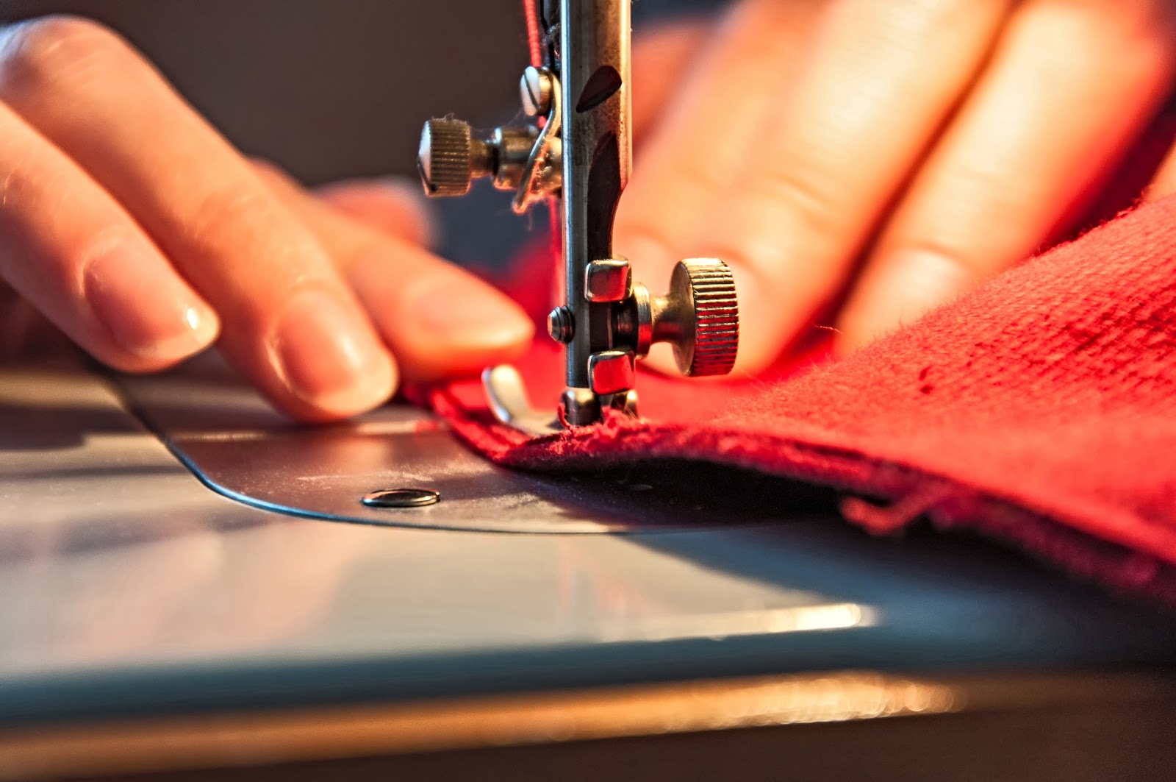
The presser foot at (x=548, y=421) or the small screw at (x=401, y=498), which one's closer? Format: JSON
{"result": "small screw"}
